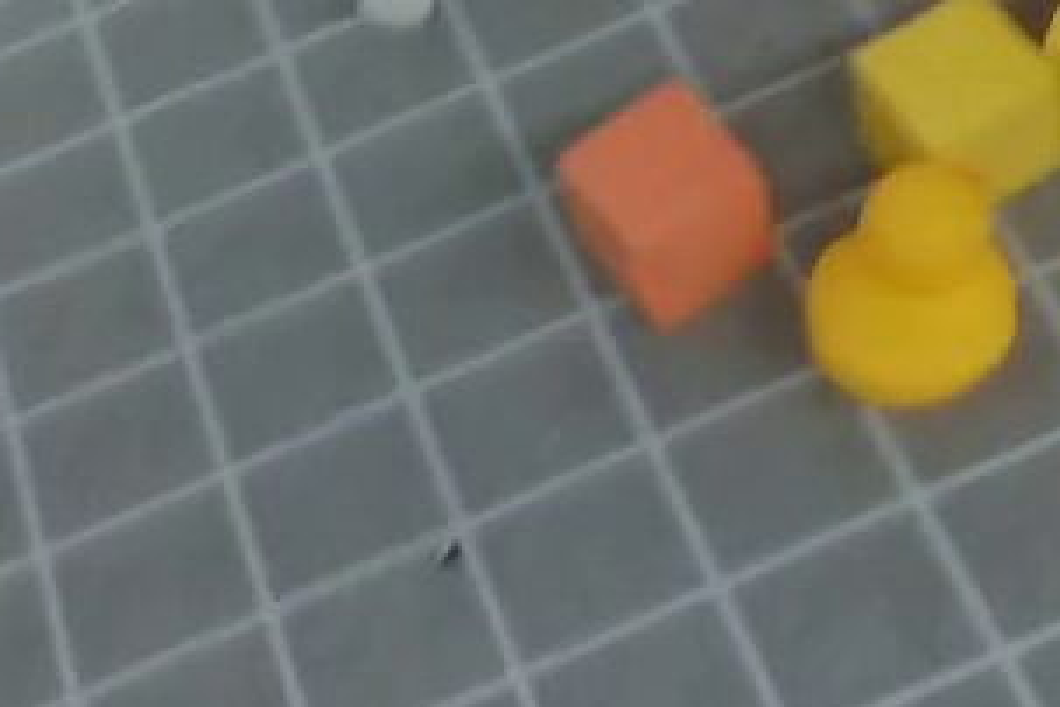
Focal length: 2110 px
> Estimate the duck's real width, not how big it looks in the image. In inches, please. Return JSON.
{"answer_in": 1.9}
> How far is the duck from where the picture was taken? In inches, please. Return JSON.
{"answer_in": 18.7}
